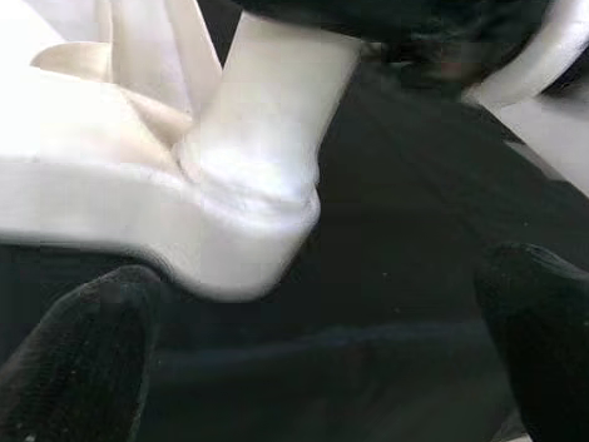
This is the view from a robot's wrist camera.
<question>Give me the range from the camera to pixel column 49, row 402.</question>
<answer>2.4 inches</answer>
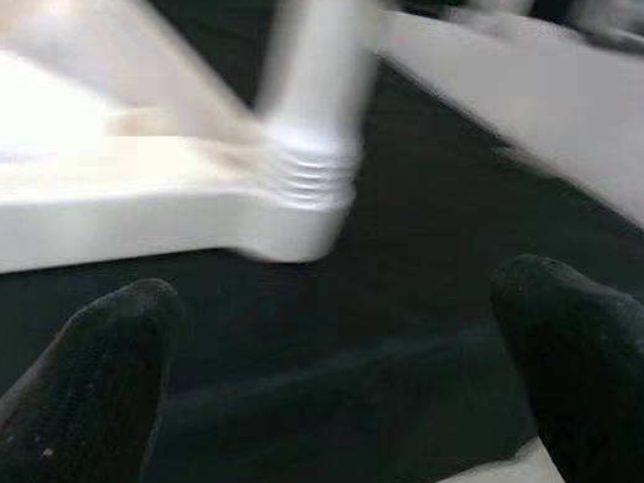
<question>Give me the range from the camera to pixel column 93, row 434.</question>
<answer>2.4 inches</answer>
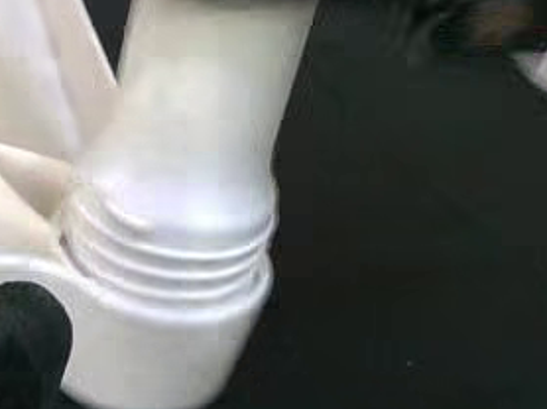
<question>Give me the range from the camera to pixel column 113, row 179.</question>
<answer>7.4 inches</answer>
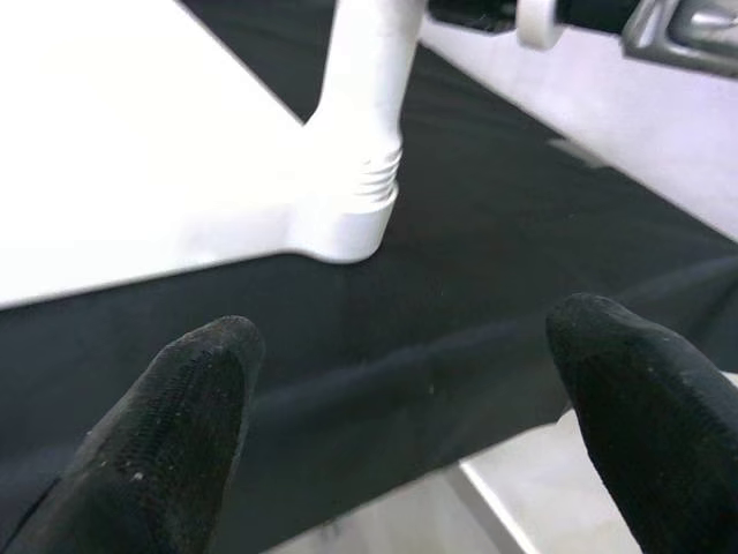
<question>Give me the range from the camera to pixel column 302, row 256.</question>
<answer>12.3 inches</answer>
